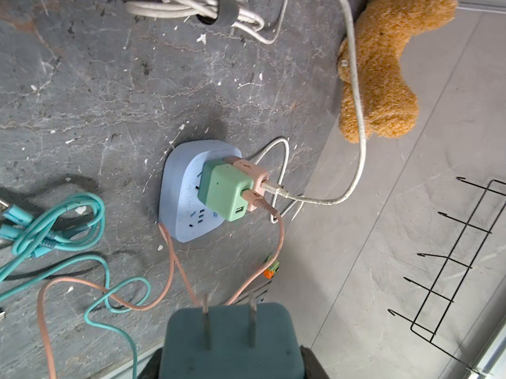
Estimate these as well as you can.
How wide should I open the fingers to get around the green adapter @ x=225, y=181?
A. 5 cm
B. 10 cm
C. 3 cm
A
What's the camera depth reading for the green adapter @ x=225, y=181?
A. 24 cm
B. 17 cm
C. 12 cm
A
